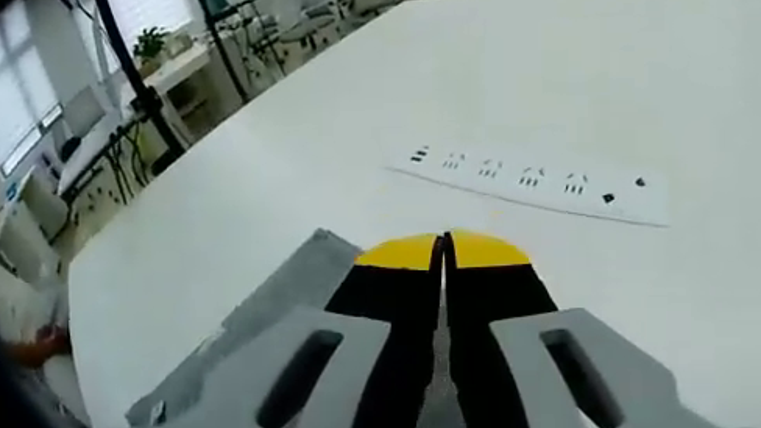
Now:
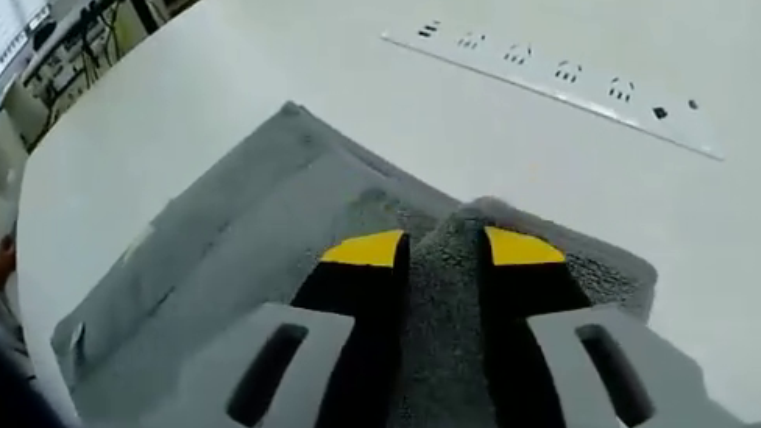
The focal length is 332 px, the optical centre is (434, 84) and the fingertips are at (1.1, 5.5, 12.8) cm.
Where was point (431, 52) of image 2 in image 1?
[423, 175]
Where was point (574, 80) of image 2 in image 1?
[536, 184]
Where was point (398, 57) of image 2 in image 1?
[399, 183]
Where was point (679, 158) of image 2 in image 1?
[629, 234]
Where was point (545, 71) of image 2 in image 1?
[512, 180]
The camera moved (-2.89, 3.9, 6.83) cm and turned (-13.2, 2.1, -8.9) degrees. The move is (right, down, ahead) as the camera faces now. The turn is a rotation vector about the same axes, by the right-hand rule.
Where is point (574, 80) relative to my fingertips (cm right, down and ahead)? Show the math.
Match in image 1: (536, 184)
Lens distortion: small
Corrected for the turn = (536, 184) rotated by (13.2, -2.1, 8.9) degrees = (509, 117)
Shift in x = 509 - 574 = -65 px
Pixels from centre = 509 - 434 = 75 px
Depth = (focal length * move right - pixels from centre * move ahead) / shift = (332 * (-2.89) - 75 * 6.83) / (-65) = (-959.48 - 512.25) / (-65) = -1471.73 / (-65) = 22.6 cm
Right of the camera ≈ 10.2 cm
Down from the camera ≈ -0.3 cm
From the fingertips = (right, down, depth) - fingertips = (10.2, -0.3, 22.6) - (1.1, 5.5, 12.8) = (9.1, -5.8, 9.8) cm
Between the fingers? no
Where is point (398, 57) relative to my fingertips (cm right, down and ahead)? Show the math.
Match in image 1: (399, 183)
Lens distortion: too large to triangulate
Estimated depth ≈ 27.2 cm
Right of the camera = (x - centre x) * depth / focal length = (398 - 434) * 27.2 / 332 = -2.9 cm
Down from the camera = (y - centre y) * depth / focal length = (57 - 84) * 27.2 / 332 = -2.2 cm
From the fingertips = (right, down, depth) - fingertips = (-2.9, -2.2, 27.2) - (1.1, 5.5, 12.8) = (-4.0, -7.7, 14.4) cm
Between the fingers? no
